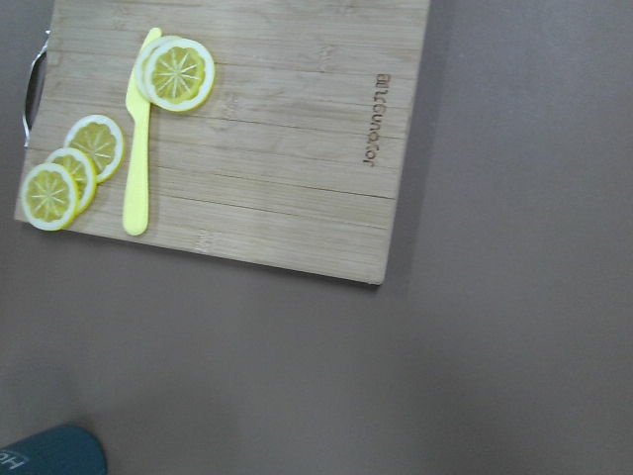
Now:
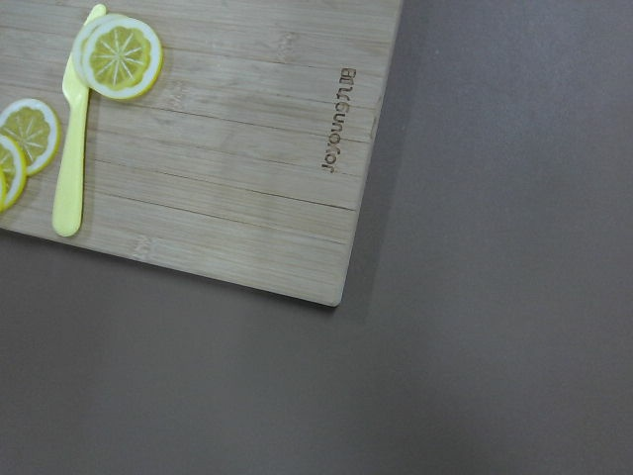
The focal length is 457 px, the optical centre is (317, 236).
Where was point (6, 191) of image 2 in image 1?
[79, 198]
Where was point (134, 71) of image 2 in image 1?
[190, 86]
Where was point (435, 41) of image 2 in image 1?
[458, 45]
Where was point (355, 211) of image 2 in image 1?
[394, 199]
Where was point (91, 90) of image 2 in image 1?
[152, 104]
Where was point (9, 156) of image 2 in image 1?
[80, 167]
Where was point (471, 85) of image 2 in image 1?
[492, 83]
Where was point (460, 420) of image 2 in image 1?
[497, 380]
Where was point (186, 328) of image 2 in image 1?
[246, 311]
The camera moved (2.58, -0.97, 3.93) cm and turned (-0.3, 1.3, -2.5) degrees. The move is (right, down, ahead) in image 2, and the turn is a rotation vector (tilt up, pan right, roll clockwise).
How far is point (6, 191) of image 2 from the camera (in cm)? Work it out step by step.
Match in image 1: (79, 198)
Lens distortion: small
With the camera's turn undone = (79, 198) rotated by (0.3, -1.3, 2.5) degrees = (68, 184)
Parallax in x = 68 - 6 = 62 px
Pixels from centre = 68 - 317 = -249 px
Depth = (focal length × move right - pixels from centre × move ahead) / parallax = (457 × 2.58 - (-249) × 3.93) / 62 = (1179.06 - (-978.57)) / 62 = 2157.63 / 62 = 34.8 cm
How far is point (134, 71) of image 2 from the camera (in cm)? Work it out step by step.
Match in image 1: (190, 86)
Lens distortion: small
With the camera's turn undone = (190, 86) rotated by (0.3, -1.3, 2.5) degrees = (185, 77)
Parallax in x = 185 - 134 = 51 px
Pixels from centre = 185 - 317 = -132 px
Depth = (focal length × move right - pixels from centre × move ahead) / parallax = (457 × 2.58 - (-132) × 3.93) / 51 = (1179.06 - (-518.76)) / 51 = 1697.82 / 51 = 33.3 cm
